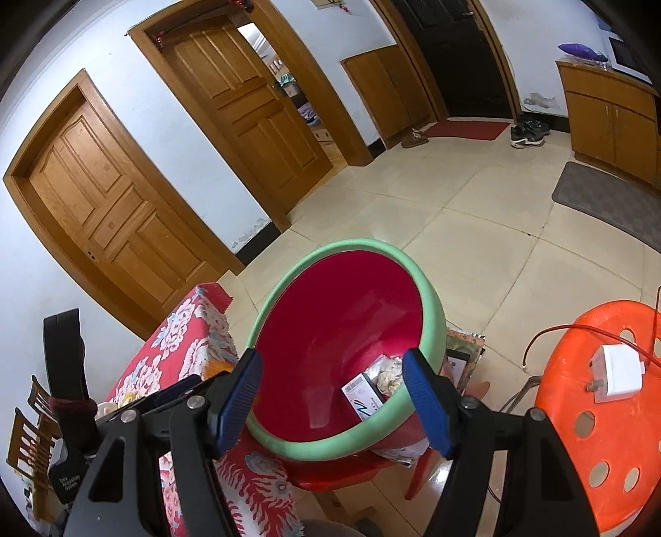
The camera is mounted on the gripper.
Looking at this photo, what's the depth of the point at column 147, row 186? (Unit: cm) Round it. about 130 centimeters
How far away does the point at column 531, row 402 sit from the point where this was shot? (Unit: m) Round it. about 0.44 meters
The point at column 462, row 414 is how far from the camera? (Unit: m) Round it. about 0.07 meters
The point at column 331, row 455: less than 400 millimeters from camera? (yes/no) yes
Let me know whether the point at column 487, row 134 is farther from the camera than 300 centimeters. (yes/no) no
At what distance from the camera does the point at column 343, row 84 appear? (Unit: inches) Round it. about 58 inches
